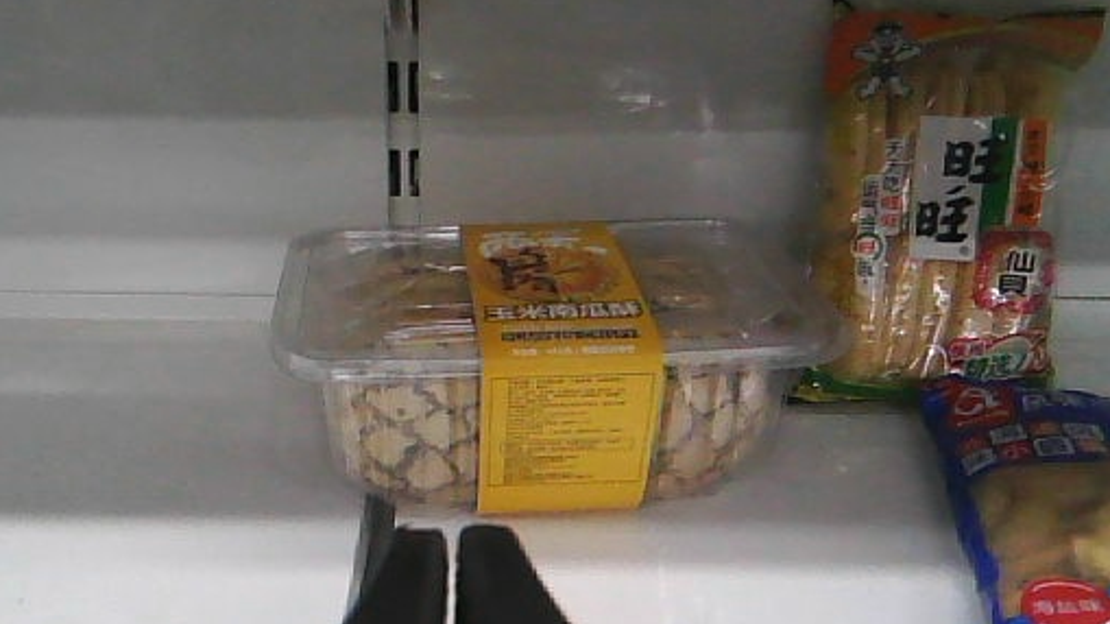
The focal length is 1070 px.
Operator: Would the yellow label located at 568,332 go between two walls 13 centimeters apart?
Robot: yep
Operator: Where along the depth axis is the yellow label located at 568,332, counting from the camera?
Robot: About 433 millimeters from the camera.
